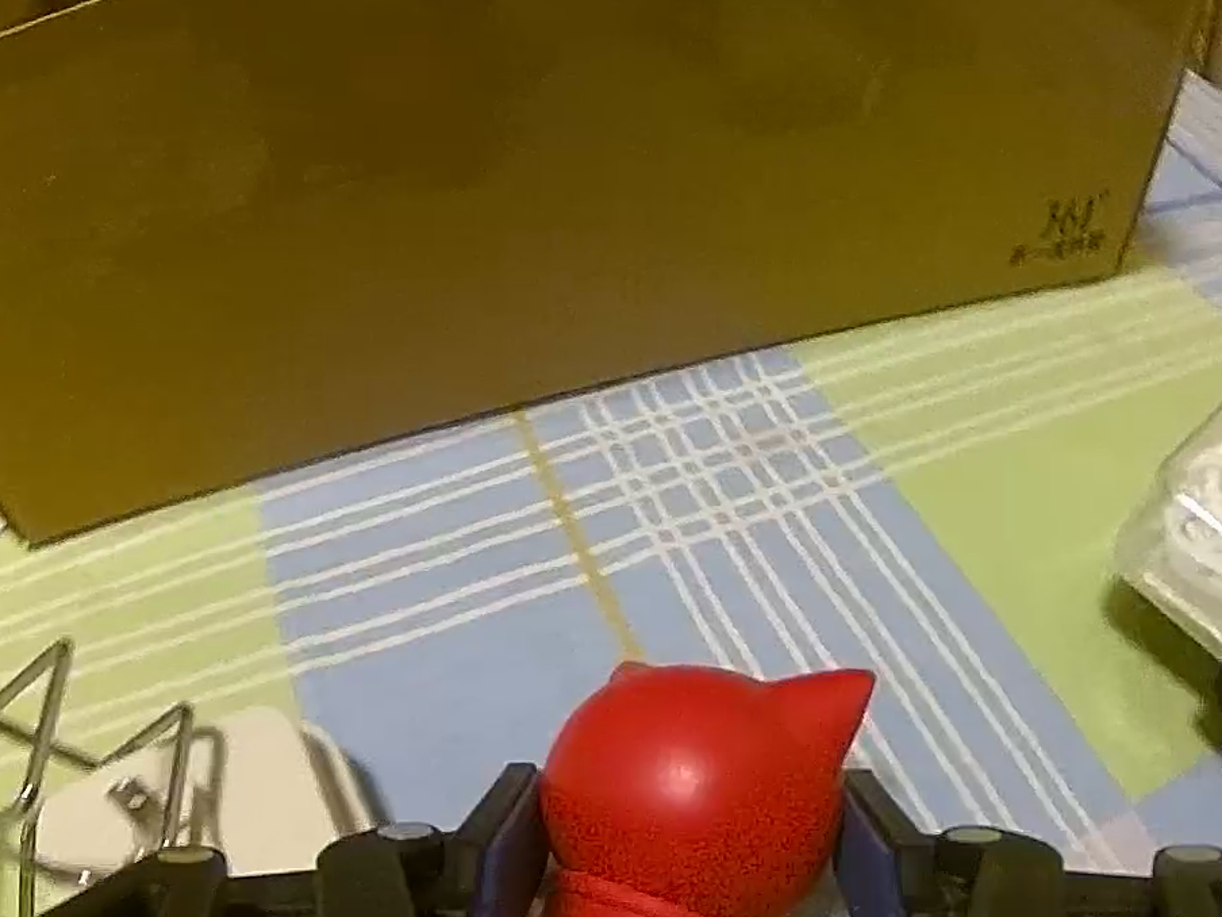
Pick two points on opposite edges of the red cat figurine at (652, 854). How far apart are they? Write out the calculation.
Physical span ≈ 3.7 cm
Endpoints: (549, 837), (813, 882)
Span in pixels = √((813 - 549)² + (882 - 837)²) = 268 px
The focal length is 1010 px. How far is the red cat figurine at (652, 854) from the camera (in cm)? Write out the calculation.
Distance from the camera = focal length × physical span / span in pixels = 1010 × 3.7 / 268 = 13.9 cm
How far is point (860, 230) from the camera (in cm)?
24.6
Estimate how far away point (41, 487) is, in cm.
20.7
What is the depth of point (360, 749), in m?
0.193
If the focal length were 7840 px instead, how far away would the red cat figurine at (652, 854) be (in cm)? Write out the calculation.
Distance from the camera = focal length × physical span / span in pixels = 7840 × 3.7 / 268 = 108.2 cm
